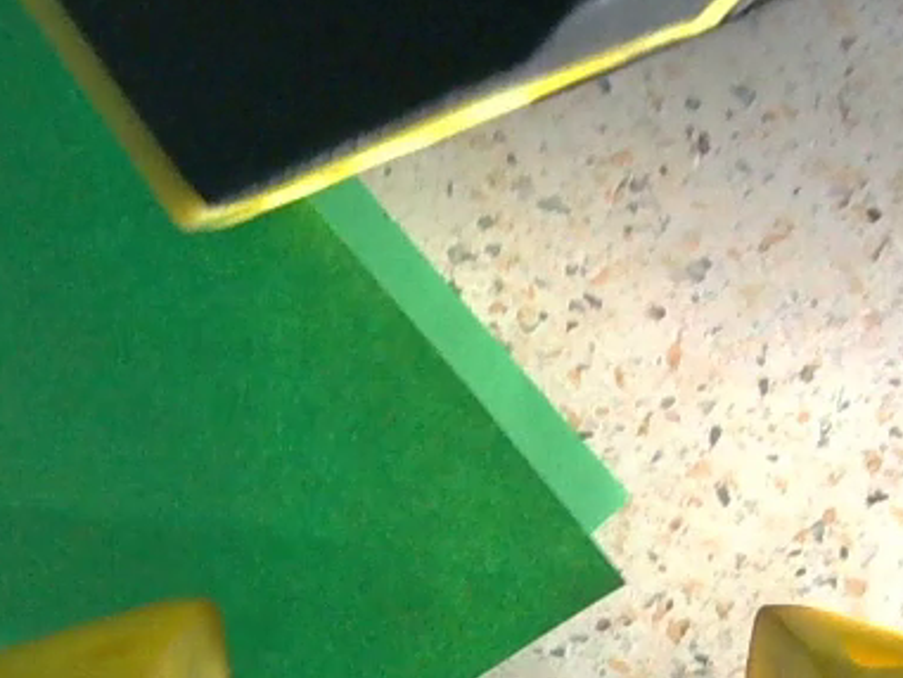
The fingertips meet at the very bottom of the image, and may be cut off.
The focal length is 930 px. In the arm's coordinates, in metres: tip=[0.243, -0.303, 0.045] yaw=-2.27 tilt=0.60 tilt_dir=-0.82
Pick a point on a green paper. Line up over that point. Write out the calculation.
Green paper: pixel (22, 411)
Spot straight below the gripper: (477, 636)
Error right in the image ≈ -0.058 m
Error up in the image ≈ 0.024 m
Image right, in the arm's axes = (cos(yaw), sin(yaw)) = (cos(-2.27), sin(-2.27)) = (-0.644, -0.765)
Image up, in the arm's axes = (-sin(yaw), cos(yaw)) = (0.765, -0.644)
Move = error right × image right + error up × image up = -0.058 × (-0.644, -0.765) + 0.024 × (0.765, -0.644) = (0.056, 0.029) m
Target = tip + move = (0.243, -0.303) + (0.056, 0.029) = (0.299, -0.274) m
Length of the move = √(0.056² + 0.029²) = 0.063 m
Lined up already (within 0.02 m)? 0.063 ≥ 0.02, so no
